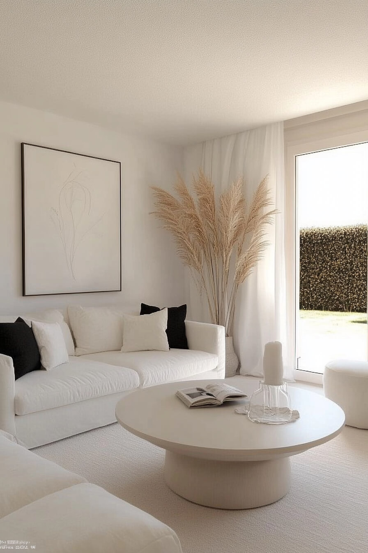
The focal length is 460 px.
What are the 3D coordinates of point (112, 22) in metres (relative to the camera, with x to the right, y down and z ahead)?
(-0.41, -1.47, 2.65)

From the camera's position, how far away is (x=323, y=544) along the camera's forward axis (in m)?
1.88

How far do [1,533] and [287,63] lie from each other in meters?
3.18

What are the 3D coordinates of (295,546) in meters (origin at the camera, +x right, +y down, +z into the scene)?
(0.45, 1.09, 1.86)

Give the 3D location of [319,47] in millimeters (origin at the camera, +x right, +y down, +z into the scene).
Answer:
(876, -1476, 2967)

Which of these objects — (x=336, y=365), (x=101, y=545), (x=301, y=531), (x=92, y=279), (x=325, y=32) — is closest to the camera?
(x=101, y=545)

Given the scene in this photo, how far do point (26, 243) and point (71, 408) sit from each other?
161 cm

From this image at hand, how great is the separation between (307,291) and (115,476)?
288 centimetres

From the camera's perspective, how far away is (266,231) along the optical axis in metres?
4.72

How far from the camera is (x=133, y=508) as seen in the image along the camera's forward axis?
48.6 inches

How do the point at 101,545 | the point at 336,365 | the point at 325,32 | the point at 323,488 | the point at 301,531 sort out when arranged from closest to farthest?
the point at 101,545 → the point at 301,531 → the point at 323,488 → the point at 325,32 → the point at 336,365

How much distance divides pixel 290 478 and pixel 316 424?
396 millimetres

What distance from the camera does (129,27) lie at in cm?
271

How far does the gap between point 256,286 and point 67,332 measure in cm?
204

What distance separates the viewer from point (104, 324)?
405 cm

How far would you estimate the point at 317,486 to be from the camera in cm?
238

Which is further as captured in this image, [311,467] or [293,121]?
[293,121]

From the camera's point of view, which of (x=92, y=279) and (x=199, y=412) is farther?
(x=92, y=279)

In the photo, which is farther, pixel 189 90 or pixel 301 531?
pixel 189 90

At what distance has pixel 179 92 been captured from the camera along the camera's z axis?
3695 mm

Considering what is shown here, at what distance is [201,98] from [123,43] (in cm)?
109

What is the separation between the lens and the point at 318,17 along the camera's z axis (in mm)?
2631

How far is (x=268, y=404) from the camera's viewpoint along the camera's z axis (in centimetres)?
233
